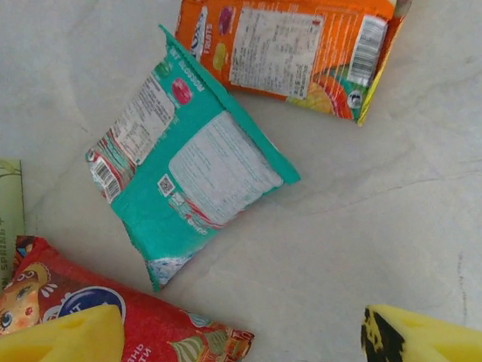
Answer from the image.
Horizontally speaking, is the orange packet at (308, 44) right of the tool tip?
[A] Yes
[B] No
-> [A]
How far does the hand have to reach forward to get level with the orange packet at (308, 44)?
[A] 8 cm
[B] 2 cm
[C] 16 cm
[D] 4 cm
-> [C]
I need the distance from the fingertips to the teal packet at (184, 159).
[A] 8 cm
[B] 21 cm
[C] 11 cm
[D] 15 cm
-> [D]
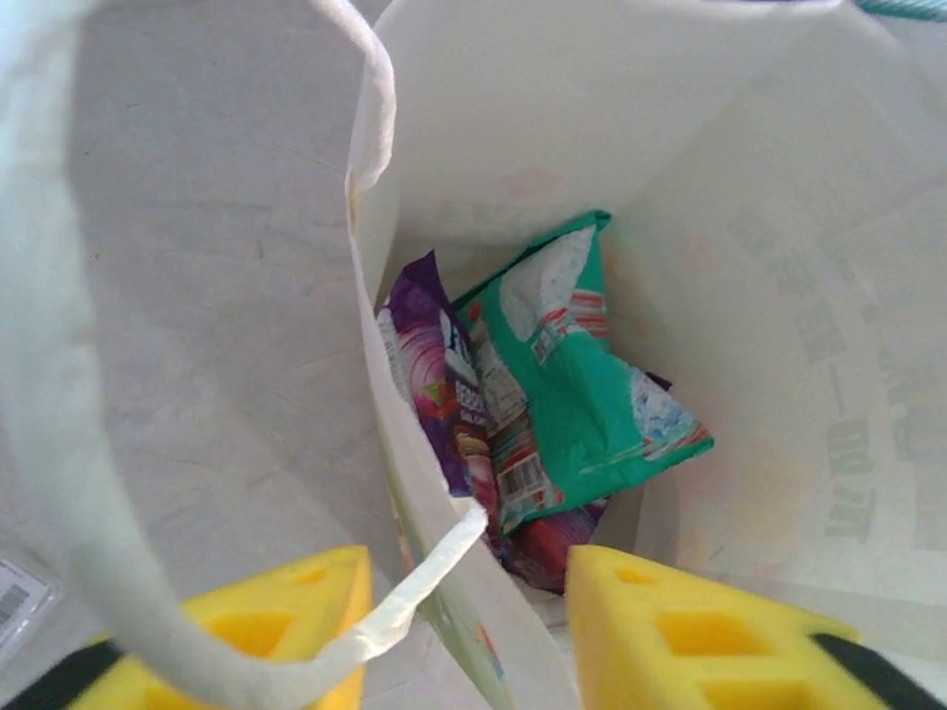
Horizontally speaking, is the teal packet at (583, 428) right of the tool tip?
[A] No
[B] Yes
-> [B]
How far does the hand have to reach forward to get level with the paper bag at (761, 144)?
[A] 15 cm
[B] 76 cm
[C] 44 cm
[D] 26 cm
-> [A]
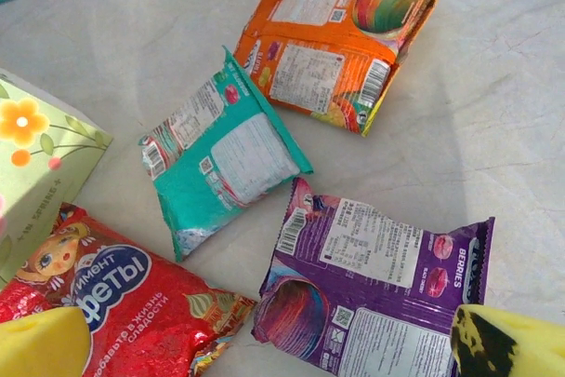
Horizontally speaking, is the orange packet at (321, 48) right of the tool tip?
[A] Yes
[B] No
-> [A]
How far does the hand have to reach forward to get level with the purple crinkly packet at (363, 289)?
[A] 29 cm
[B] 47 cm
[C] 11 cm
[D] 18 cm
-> [C]
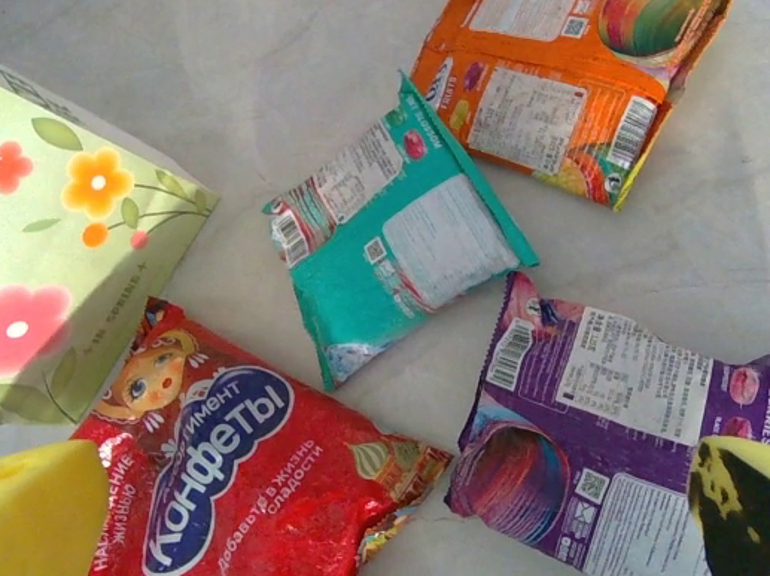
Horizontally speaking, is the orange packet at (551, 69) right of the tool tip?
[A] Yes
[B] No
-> [A]
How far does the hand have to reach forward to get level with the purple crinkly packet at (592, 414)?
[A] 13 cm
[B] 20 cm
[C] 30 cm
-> [A]
